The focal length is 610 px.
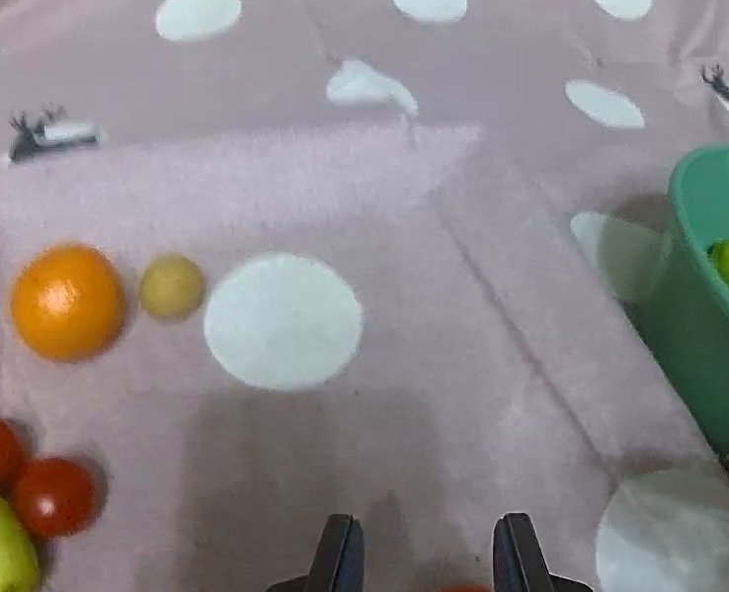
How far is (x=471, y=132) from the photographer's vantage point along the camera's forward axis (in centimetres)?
32.6

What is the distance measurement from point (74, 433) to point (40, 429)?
0.015 m

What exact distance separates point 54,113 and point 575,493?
368 mm

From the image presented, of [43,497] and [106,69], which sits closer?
[43,497]

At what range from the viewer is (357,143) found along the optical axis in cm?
31.0

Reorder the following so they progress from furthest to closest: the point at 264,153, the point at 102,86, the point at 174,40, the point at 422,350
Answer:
the point at 174,40 > the point at 102,86 > the point at 264,153 > the point at 422,350

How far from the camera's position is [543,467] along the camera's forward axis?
21.6 cm

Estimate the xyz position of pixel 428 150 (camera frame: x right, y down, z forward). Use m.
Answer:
(0.033, -0.078, 0.317)

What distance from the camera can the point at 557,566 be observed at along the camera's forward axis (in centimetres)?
19.2

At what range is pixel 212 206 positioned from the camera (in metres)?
0.285

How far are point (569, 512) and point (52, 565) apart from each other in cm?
18.6

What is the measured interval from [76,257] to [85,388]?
5.1cm

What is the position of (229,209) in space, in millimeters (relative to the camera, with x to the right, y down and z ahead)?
(-65, -42, 287)

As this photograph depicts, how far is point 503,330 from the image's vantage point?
255mm

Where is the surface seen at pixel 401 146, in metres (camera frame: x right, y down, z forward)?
(0.018, -0.079, 0.315)

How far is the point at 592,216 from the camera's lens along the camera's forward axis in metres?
0.337

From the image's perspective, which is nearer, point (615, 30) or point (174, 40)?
point (174, 40)

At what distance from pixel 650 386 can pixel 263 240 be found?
184 mm

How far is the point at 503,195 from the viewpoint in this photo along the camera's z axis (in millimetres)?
297

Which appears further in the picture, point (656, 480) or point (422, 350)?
point (422, 350)

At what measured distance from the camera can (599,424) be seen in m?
0.216

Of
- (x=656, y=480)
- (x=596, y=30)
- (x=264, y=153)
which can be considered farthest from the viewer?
(x=596, y=30)

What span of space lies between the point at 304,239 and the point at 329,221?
0.054 feet
